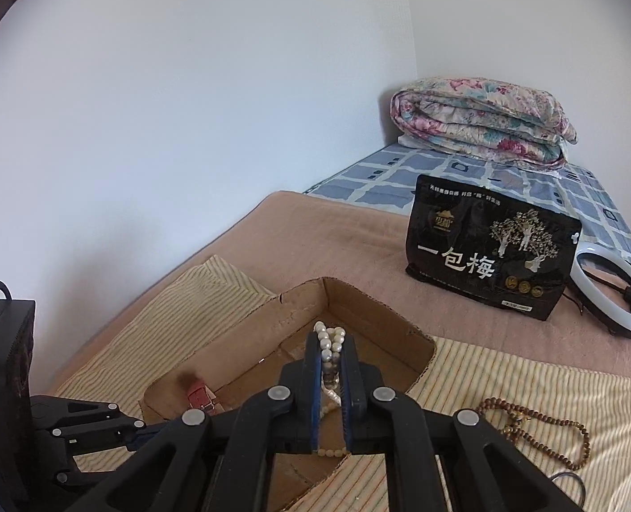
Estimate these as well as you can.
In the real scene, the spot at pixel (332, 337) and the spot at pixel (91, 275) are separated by 48 cm, point to point.
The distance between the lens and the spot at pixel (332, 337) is 12 cm.
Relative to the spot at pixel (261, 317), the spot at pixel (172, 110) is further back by 11 cm.
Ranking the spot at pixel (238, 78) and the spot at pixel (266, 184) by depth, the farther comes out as the spot at pixel (266, 184).
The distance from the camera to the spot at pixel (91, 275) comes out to 37 cm.
